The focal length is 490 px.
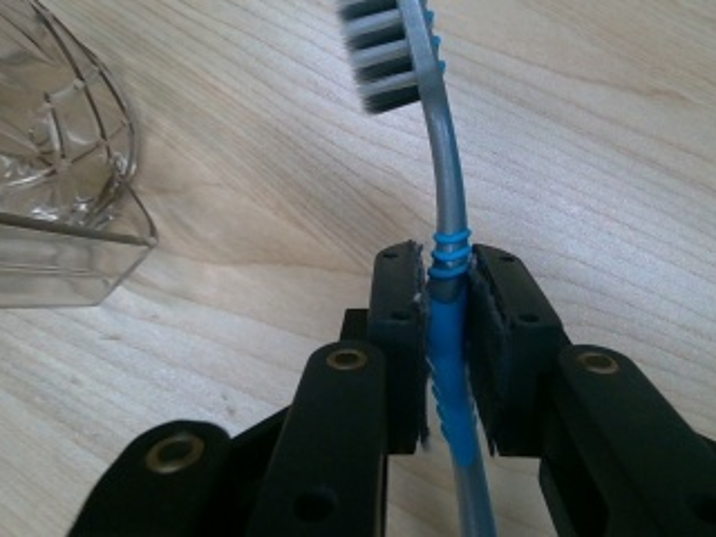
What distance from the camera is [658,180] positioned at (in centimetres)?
13.8

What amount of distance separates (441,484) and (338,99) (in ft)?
0.39

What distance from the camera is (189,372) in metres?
0.15

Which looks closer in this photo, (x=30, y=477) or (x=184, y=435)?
(x=184, y=435)

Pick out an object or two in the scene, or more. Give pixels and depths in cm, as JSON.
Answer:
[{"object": "blue-and-grey plastic toothbrush", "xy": [446, 294], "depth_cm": 9.6}]

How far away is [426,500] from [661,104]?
137 millimetres

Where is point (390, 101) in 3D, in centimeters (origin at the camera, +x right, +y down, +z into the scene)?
(0.6, -3.1, 9.2)

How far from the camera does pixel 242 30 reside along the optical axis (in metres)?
0.16

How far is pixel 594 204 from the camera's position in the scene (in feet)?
0.46

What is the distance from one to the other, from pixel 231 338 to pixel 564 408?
0.10 meters

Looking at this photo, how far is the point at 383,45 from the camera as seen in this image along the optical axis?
8.7cm

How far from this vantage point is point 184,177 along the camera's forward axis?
0.15 m

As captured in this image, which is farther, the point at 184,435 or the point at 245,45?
the point at 245,45

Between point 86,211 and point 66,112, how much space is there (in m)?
0.03

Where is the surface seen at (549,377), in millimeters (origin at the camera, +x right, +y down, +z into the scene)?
(30, 17, 74)

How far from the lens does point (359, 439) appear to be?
58mm

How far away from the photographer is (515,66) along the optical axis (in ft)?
0.48
